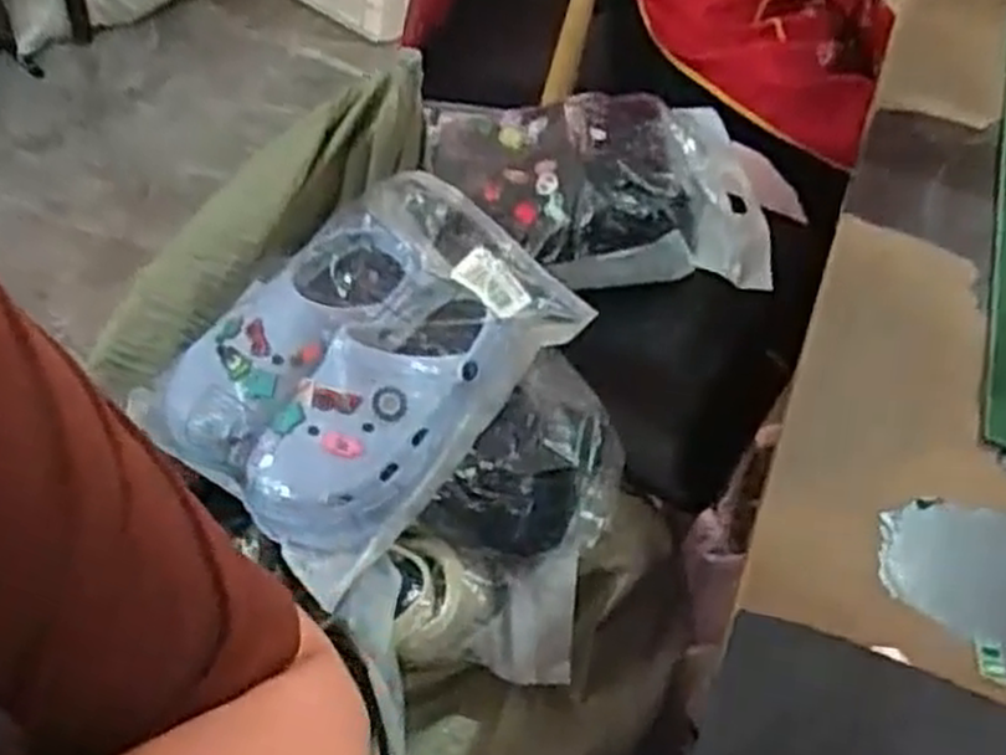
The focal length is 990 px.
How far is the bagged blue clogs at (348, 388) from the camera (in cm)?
78.4
